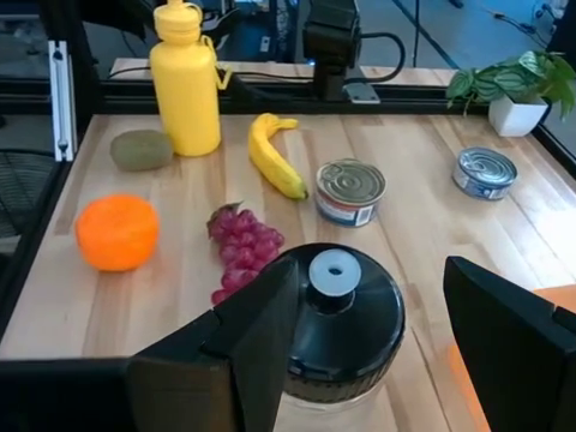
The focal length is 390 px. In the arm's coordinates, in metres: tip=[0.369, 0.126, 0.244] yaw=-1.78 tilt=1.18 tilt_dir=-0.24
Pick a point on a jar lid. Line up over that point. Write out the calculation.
Jar lid: pixel (351, 324)
Spot straight below the gripper: (360, 360)
Error right in the image ≈ -0.004 m
Error up in the image ≈ 0.011 m
Image right, in the arm's axes = (cos(yaw), sin(yaw)) = (cos(-1.78), sin(-1.78)) = (-0.208, -0.978)
Image up, in the arm's axes = (-sin(yaw), cos(yaw)) = (0.978, -0.208)
Move = error right * image right + error up * image up = -0.004 * (-0.208, -0.978) + 0.011 * (0.978, -0.208) = (0.012, 0.002) m
New position = tip + move = (0.369, 0.126) + (0.012, 0.002) = (0.381, 0.128) m
Distance to move = sqrt(0.012^2 + 0.002^2) = 0.012 m
Lined up already (within 0.02 m)? 0.012 < 0.02, so yes
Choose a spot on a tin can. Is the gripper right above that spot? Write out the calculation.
Tin can: pixel (351, 180)
Spot straight below the gripper: (360, 360)
Error right in the image ≈ 0.014 m, after correcting for the viewing angle (in raw pixels, the point is left of the landing spot)
Error up in the image ≈ 0.307 m
Image right, in the arm's axes = (cos(yaw), sin(yaw)) = (cos(-1.78), sin(-1.78)) = (-0.208, -0.978)
Image up, in the arm's axes = (-sin(yaw), cos(yaw)) = (0.978, -0.208)
Move = error right * image right + error up * image up = 0.014 * (-0.208, -0.978) + 0.307 * (0.978, -0.208) = (0.297, -0.078) m
New position = tip + move = (0.369, 0.126) + (0.297, -0.078) = (0.666, 0.048) m
Distance to move = sqrt(0.297^2 + (-0.078)^2) = 0.307 m
Lined up (within 0.02 m)? 0.307 >= 0.02, so no
